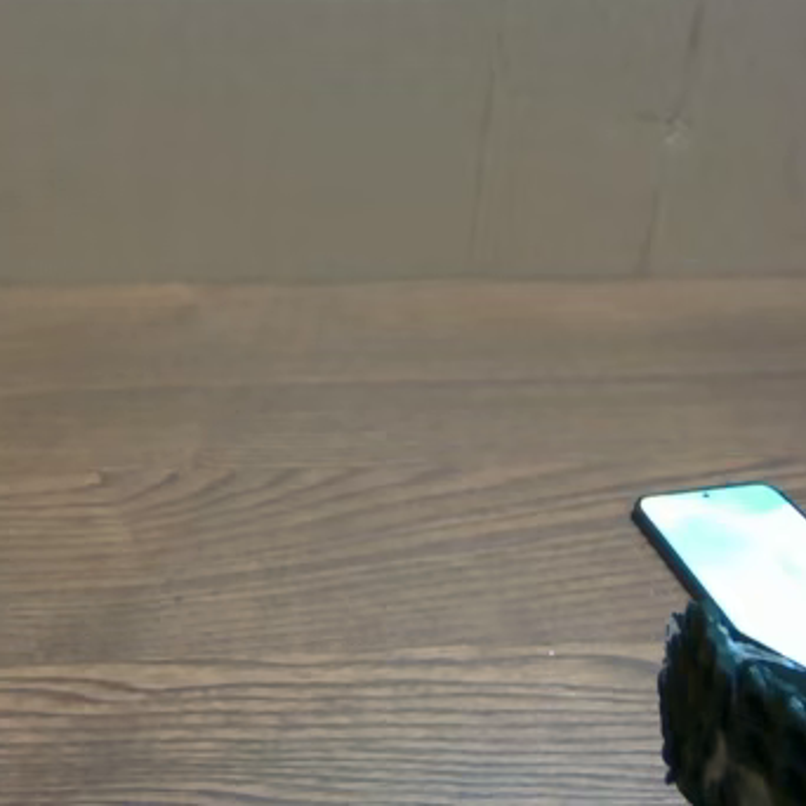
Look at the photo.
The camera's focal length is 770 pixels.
Relative to where the hand is now, is the phone left or right? right
